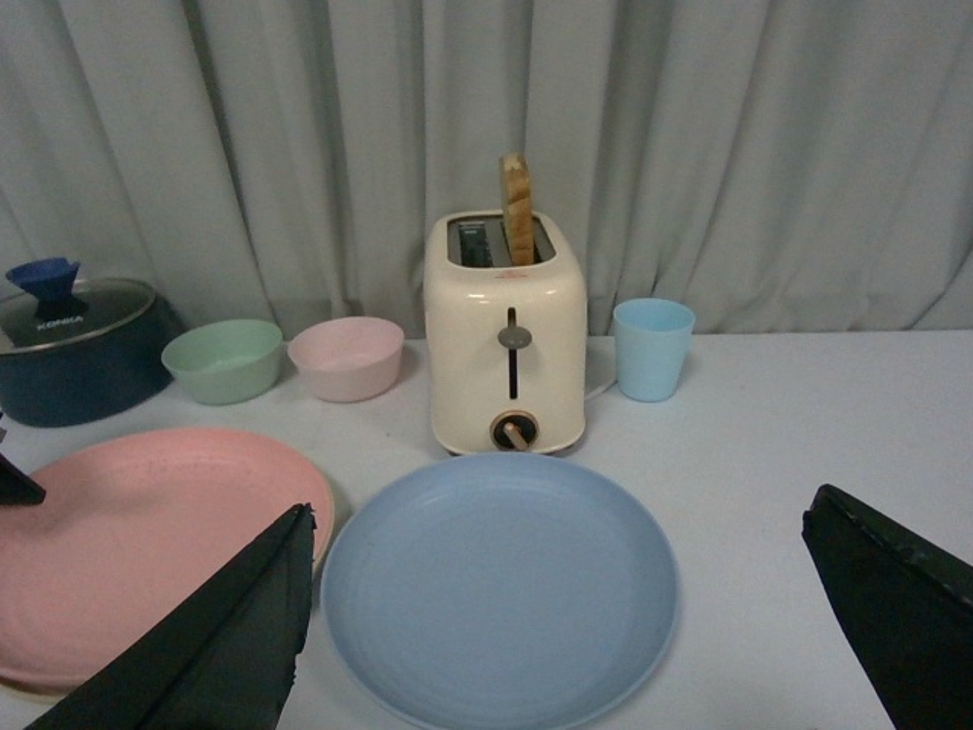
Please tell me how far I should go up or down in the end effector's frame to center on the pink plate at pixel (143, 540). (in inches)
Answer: down by 10.3
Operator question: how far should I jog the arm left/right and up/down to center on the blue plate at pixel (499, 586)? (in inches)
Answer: left by 0.0; down by 10.2
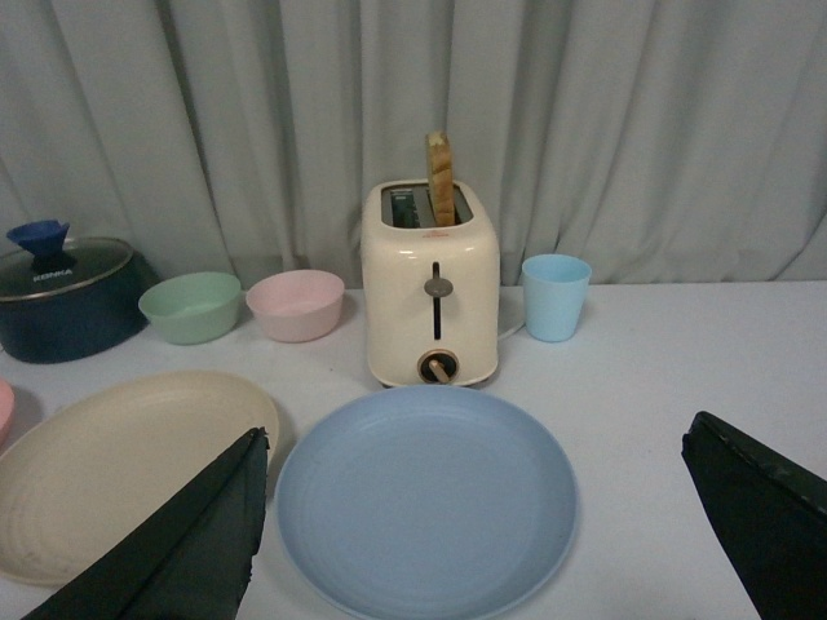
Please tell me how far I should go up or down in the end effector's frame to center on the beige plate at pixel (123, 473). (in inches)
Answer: down by 10.4
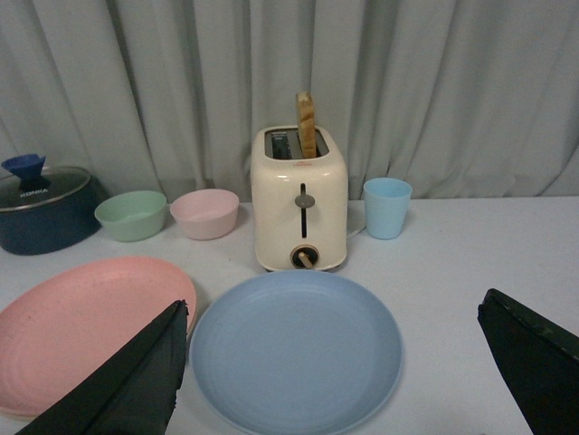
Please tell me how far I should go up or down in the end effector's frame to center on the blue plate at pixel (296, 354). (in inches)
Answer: down by 10.2
